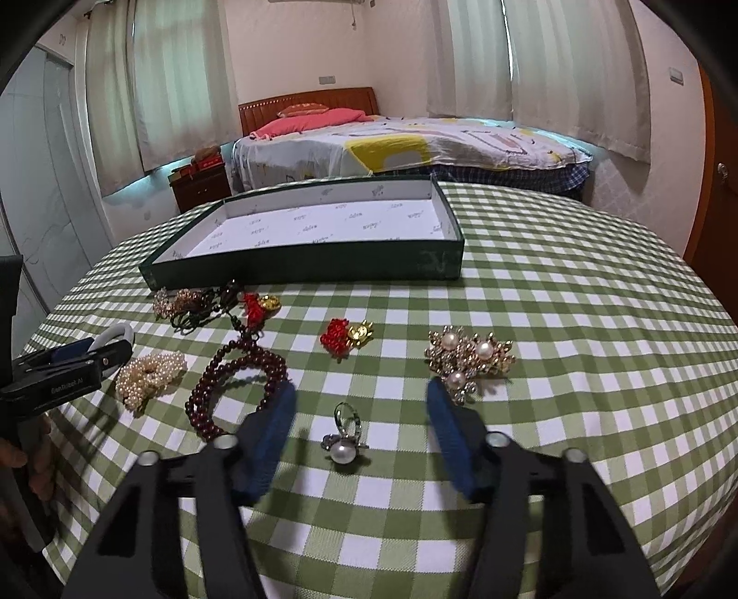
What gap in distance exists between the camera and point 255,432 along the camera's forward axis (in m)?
0.078

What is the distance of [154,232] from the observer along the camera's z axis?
47.4 cm

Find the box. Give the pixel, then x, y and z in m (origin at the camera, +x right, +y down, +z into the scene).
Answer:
(314, 265), at (-0.035, -0.040, 0.220)

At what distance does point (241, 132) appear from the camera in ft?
6.159

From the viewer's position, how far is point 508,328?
0.555 ft

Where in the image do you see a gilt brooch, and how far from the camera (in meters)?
(467, 357), 0.137 meters

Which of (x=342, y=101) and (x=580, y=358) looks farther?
(x=342, y=101)

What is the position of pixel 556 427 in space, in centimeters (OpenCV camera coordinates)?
(10.1, 5.6, 11.0)

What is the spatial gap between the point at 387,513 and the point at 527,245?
276 mm

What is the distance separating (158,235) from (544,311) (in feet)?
2.076

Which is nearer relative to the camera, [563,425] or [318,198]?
[563,425]

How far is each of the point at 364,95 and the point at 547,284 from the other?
2.998 metres

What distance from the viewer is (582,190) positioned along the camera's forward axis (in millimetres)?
1080

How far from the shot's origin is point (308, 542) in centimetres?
8.6

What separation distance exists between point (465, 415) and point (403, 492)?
47mm

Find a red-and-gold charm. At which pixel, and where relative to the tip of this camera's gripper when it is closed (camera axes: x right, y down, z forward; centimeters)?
(344, 339), offset (-1.0, -2.3, 3.9)

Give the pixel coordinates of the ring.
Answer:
(344, 440)

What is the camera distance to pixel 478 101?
1.329 m

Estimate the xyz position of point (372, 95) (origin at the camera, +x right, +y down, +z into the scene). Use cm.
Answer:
(14.2, -227.5, 224.4)

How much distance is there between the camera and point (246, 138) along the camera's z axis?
1882mm

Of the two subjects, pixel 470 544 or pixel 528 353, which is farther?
pixel 528 353
